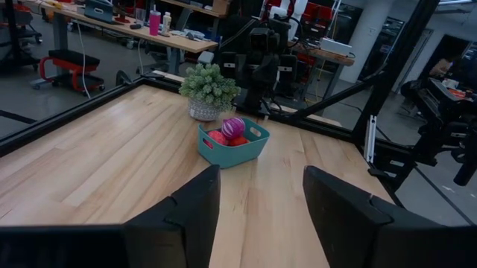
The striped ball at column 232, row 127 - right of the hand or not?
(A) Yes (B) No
B
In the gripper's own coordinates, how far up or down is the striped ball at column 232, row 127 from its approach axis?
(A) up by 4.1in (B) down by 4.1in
B
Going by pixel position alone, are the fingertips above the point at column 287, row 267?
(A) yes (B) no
A
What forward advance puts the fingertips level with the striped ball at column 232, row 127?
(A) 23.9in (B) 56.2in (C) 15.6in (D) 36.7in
C
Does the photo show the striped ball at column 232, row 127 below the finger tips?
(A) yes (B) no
B
